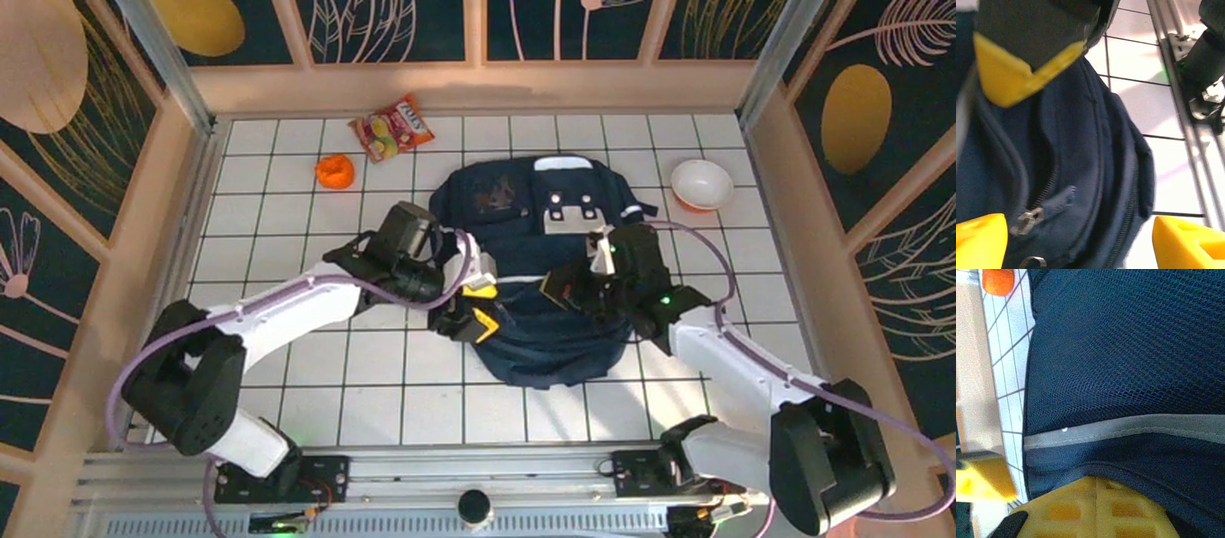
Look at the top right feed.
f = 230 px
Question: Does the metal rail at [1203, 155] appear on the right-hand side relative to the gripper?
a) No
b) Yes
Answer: b

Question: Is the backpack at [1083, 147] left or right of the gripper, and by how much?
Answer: right: 0.3cm

